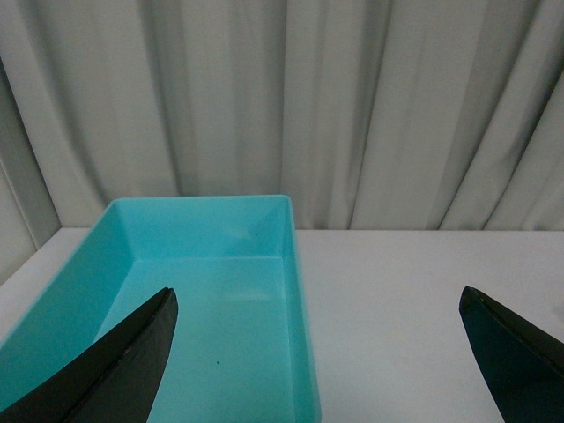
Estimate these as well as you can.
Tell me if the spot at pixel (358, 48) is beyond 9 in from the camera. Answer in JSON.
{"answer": true}
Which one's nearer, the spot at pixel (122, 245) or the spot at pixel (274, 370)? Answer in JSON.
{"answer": "spot at pixel (274, 370)"}
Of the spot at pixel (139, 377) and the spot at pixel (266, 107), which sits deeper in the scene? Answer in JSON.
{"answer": "spot at pixel (266, 107)"}
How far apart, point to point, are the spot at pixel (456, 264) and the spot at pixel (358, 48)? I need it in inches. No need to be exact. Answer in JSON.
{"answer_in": 13}
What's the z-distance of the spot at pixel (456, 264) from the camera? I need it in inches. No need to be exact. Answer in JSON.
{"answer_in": 20}
